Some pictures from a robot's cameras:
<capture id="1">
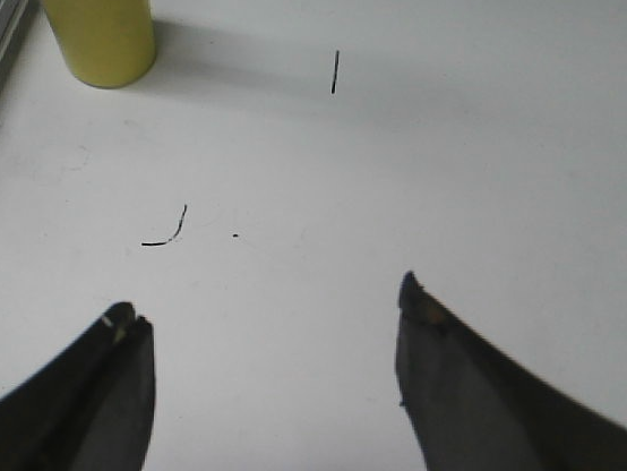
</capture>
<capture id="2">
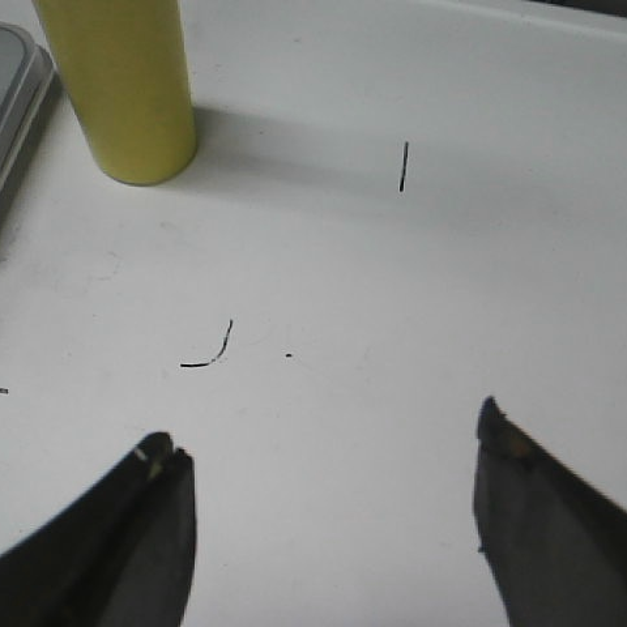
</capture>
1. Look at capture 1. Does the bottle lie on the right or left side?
left
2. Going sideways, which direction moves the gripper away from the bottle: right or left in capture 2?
right
